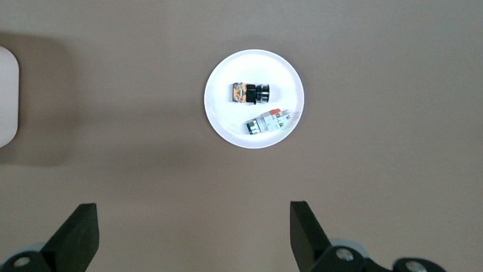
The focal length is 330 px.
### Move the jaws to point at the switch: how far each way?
79 millimeters to the right, 3 millimeters up.

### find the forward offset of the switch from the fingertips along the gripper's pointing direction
Roughly 437 millimeters.

